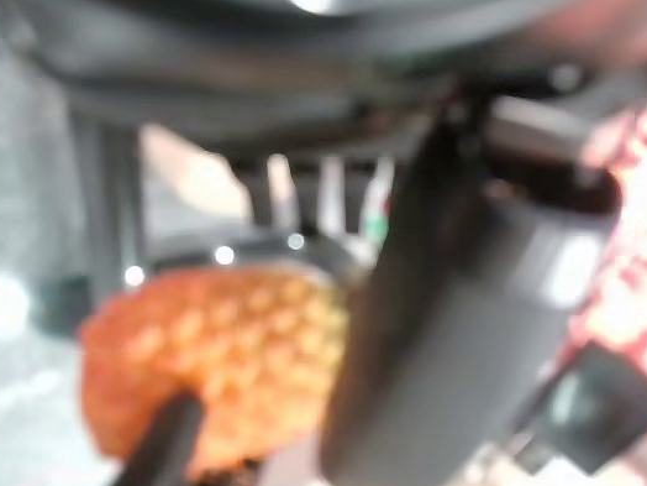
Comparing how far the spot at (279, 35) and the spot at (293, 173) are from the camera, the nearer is the spot at (279, 35).
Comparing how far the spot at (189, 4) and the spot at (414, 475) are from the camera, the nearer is the spot at (189, 4).
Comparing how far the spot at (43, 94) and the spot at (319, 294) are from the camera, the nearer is the spot at (319, 294).
